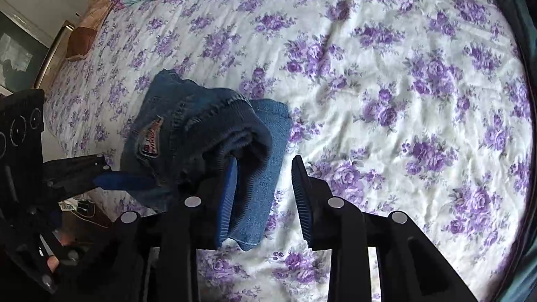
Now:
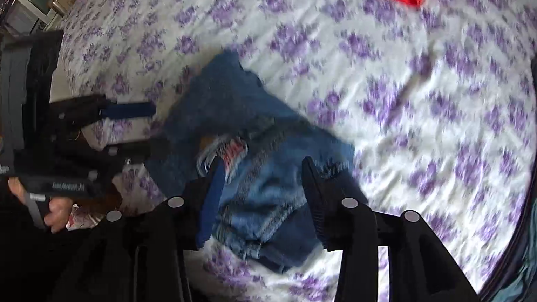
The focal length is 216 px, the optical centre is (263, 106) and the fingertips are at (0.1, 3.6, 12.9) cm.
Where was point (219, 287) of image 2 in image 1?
[209, 288]
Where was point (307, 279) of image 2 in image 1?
[290, 257]
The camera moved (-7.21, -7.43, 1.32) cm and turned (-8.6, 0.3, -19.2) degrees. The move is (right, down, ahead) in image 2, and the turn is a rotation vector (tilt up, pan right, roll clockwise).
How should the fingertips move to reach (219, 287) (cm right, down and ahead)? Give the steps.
In image 1: (209, 288)
Lens distortion: too large to triangulate
Depth by eye ≈ 19.5 cm
Right of the camera ≈ -5.5 cm
Down from the camera ≈ 22.7 cm
Offset = (right, down, depth) - fingertips = (-5.5, 22.7, 19.5) - (0.1, 3.6, 12.9) = (-5.6, 19.1, 6.6) cm
Would closing now pinch that exact spot? no
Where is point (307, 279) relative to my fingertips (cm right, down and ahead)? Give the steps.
In image 1: (290, 257)
Lens distortion: too large to triangulate
Depth by eye ≈ 18.4 cm
Right of the camera ≈ 5.1 cm
Down from the camera ≈ 19.8 cm
Offset = (right, down, depth) - fingertips = (5.1, 19.8, 18.4) - (0.1, 3.6, 12.9) = (5.0, 16.2, 5.5) cm
Would closing now pinch that exact spot? no
